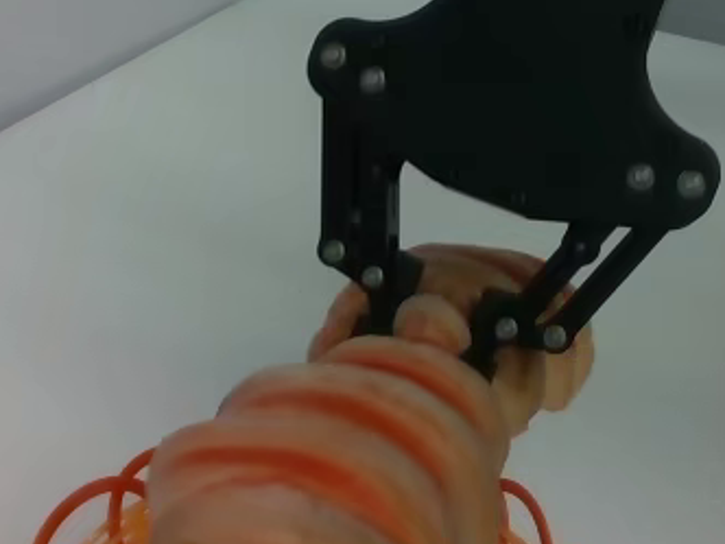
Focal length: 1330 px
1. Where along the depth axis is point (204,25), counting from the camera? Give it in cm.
76
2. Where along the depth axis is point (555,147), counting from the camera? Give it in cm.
24
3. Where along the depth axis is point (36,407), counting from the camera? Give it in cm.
44
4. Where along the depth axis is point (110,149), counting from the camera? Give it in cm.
61
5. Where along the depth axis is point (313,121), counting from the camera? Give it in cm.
66
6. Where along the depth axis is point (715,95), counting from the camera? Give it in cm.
74
